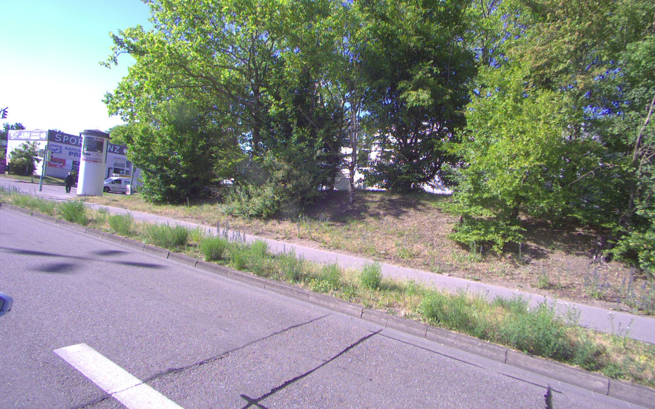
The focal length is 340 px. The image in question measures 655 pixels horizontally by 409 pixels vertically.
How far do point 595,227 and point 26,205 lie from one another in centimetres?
2017

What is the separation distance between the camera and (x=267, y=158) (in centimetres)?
1447

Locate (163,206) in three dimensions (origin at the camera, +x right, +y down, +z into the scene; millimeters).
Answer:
(-8343, -377, 16970)

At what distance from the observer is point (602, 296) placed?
729 cm

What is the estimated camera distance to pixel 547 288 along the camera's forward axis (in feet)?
25.5

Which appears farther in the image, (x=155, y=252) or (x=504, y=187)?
(x=504, y=187)

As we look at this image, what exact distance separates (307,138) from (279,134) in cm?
172

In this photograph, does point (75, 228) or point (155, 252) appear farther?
point (75, 228)

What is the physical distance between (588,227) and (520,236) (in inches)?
117

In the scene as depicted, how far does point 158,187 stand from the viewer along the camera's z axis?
17.7m

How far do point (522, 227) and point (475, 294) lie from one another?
6010mm

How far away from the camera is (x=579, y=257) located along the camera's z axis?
905 cm

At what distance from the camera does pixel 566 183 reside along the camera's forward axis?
9756 mm

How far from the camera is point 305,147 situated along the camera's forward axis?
16.0 metres

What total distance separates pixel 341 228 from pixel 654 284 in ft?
27.3

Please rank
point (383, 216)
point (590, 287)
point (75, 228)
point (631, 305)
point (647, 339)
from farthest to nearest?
point (383, 216), point (75, 228), point (590, 287), point (631, 305), point (647, 339)

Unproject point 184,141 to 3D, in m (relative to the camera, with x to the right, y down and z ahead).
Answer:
(-7.20, -3.44, 16.72)

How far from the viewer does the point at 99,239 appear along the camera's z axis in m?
9.38

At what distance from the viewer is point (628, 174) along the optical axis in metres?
8.49

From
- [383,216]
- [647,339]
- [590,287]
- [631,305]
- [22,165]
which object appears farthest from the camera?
[22,165]

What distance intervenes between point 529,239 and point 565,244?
89 cm

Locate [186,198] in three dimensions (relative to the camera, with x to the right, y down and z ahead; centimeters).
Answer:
(-717, -75, 1700)
